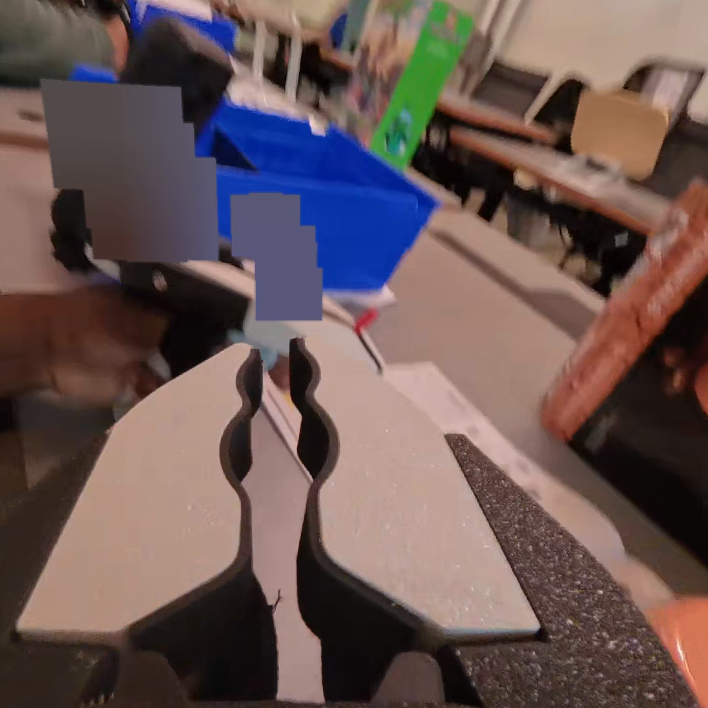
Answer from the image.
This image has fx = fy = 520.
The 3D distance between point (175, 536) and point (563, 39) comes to 6.13 m.
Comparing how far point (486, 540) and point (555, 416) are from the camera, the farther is point (555, 416).
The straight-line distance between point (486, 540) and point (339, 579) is 0.02 m.
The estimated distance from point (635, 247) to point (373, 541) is 2.05 m.
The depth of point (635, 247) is 1.88 m.
